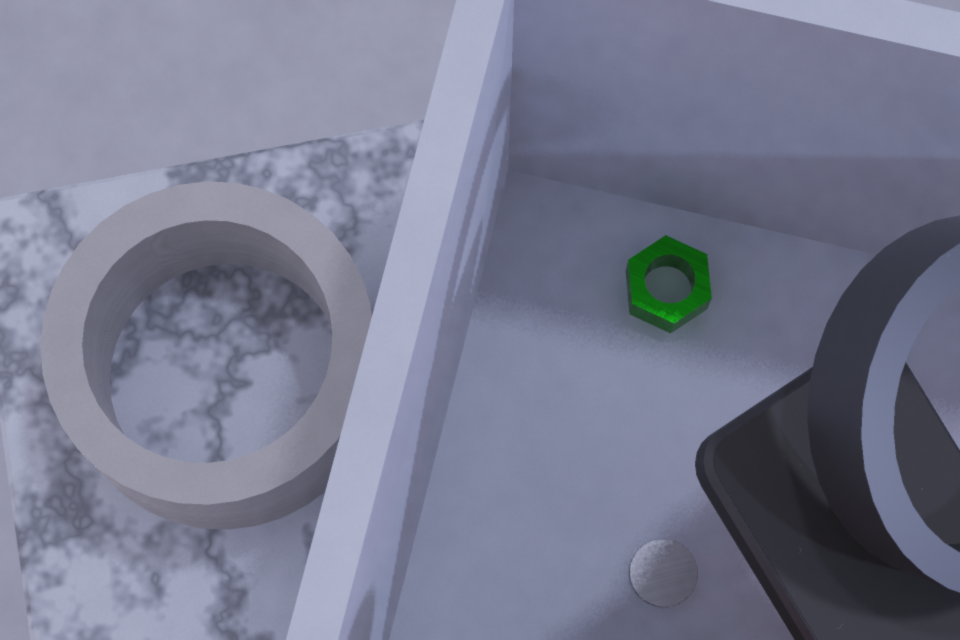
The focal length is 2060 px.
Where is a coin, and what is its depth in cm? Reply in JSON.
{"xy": [663, 573], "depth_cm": 65.1}
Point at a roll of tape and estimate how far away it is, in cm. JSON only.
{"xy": [157, 257], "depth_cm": 65.5}
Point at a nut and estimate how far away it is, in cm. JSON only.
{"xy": [680, 261], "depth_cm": 66.9}
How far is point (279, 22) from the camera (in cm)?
158.1
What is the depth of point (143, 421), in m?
0.67
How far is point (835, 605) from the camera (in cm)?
51.7
